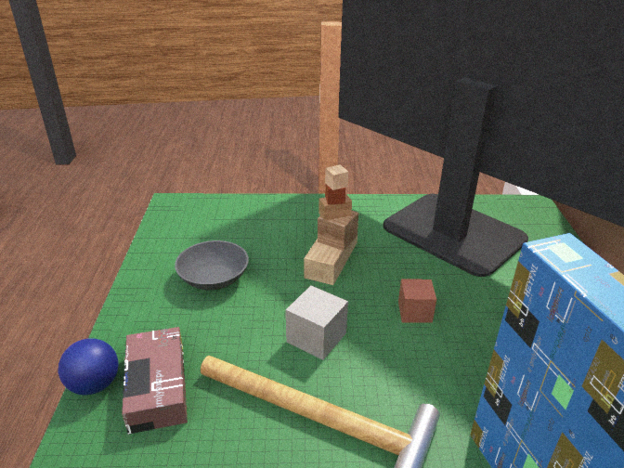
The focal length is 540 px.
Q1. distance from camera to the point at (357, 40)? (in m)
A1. 0.953

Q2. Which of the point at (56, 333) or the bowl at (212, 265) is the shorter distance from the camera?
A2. bowl at (212, 265)

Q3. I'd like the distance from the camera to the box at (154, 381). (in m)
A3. 0.646

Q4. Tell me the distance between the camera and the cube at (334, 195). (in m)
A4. 0.820

